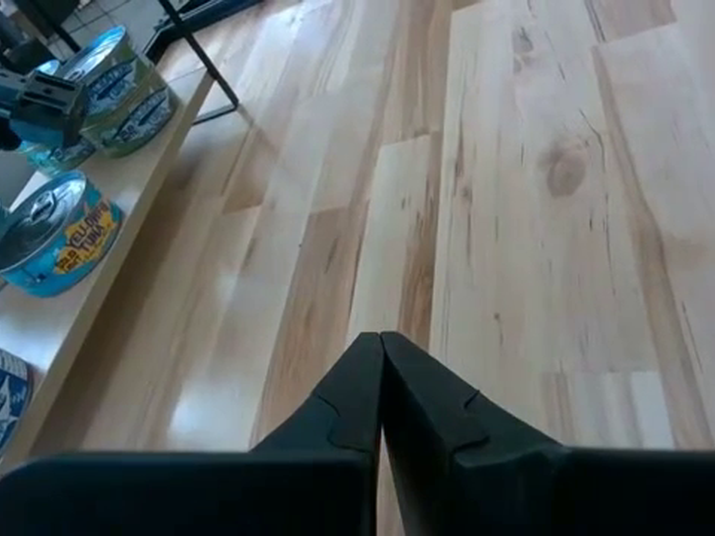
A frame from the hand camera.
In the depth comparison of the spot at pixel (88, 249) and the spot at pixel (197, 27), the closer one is the spot at pixel (88, 249).
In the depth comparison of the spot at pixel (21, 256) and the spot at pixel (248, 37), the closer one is the spot at pixel (21, 256).
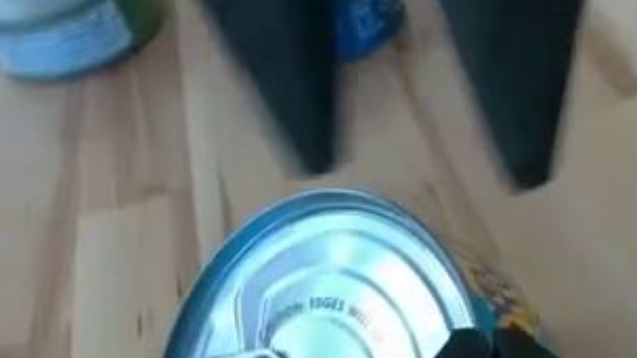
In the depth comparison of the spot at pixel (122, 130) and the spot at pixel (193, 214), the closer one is the spot at pixel (193, 214).
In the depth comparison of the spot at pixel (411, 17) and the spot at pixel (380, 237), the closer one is the spot at pixel (380, 237).
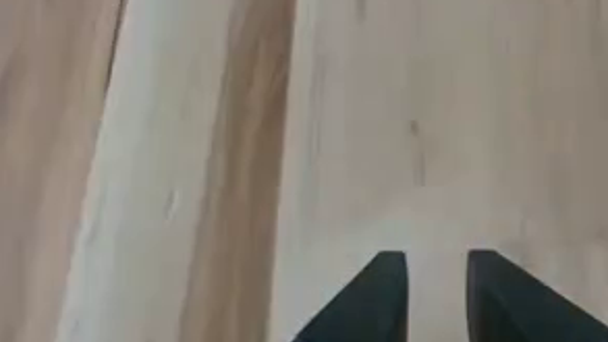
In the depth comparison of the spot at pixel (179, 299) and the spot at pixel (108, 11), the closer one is the spot at pixel (179, 299).
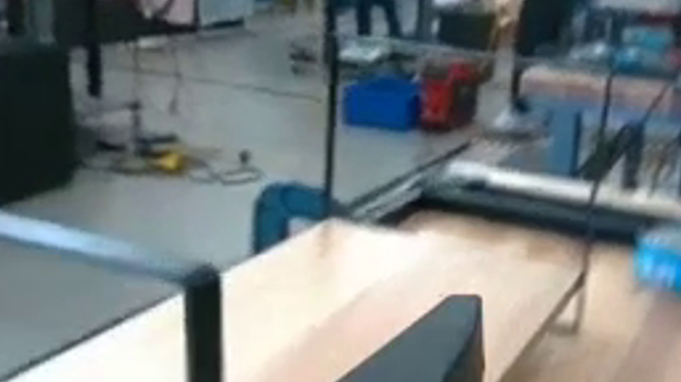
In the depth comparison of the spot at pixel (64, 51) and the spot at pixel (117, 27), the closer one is the spot at pixel (64, 51).
